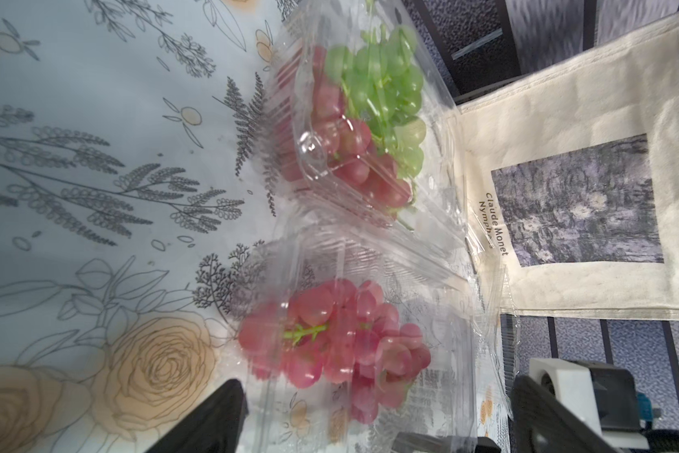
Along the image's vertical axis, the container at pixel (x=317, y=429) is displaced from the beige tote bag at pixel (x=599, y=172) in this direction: down.
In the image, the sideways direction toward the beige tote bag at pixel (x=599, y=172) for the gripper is right.
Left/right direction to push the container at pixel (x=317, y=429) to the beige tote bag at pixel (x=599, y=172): right.
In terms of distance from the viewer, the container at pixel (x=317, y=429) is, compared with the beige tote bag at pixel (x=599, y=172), closer.
